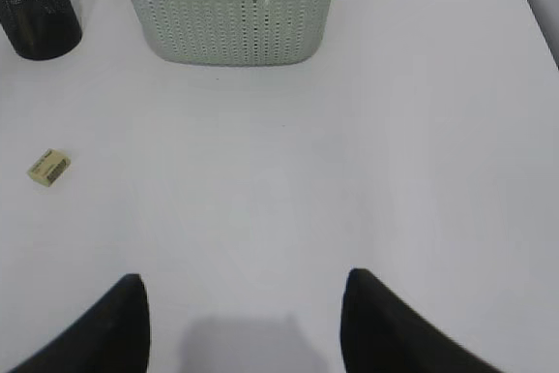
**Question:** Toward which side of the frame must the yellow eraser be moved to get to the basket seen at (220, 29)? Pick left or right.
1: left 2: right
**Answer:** 2

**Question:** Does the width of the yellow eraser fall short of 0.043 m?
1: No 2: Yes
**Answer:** 2

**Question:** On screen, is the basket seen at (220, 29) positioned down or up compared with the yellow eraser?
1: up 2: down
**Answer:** 1

